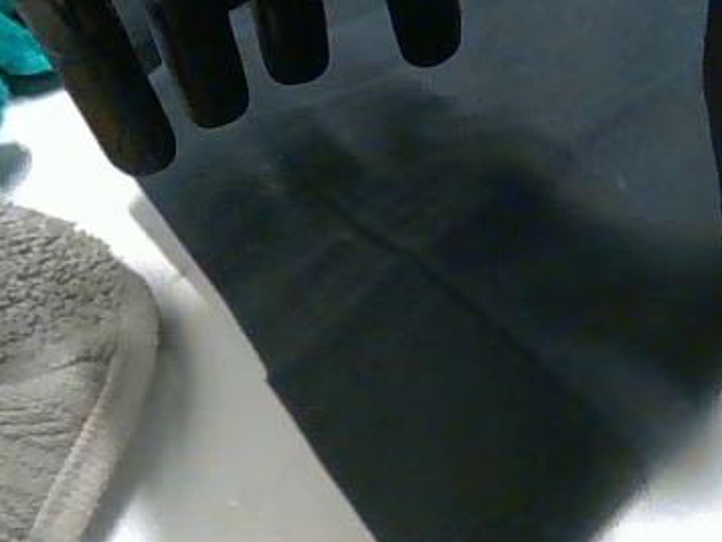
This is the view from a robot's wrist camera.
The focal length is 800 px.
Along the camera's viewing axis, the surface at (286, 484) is one hundred fifty-one millimetres out.
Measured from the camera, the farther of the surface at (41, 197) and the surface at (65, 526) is the surface at (41, 197).
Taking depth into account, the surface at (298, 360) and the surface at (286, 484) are twenty-four millimetres apart.
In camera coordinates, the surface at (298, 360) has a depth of one hundred fifty-nine millimetres.
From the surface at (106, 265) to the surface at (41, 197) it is seventy-two millimetres.
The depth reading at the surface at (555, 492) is one hundred twenty-five millimetres.
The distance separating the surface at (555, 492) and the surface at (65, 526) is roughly eighty-seven millimetres.
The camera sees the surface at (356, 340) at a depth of one hundred fifty-seven millimetres.
